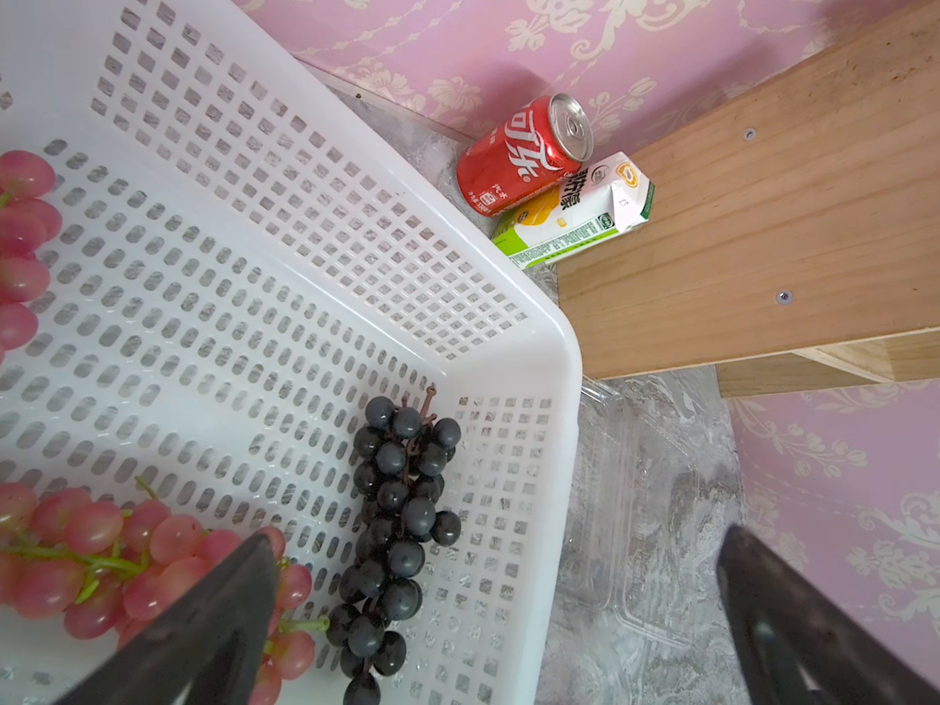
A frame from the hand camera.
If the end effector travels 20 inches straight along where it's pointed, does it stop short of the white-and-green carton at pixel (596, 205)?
no
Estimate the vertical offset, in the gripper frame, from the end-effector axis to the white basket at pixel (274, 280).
down: 1.3 inches
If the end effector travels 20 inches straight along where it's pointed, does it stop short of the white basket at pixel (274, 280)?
no
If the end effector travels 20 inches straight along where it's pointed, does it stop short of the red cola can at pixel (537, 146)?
no
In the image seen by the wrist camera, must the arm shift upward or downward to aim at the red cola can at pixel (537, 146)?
up
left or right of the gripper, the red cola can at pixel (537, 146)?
right
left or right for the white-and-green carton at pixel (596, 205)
right
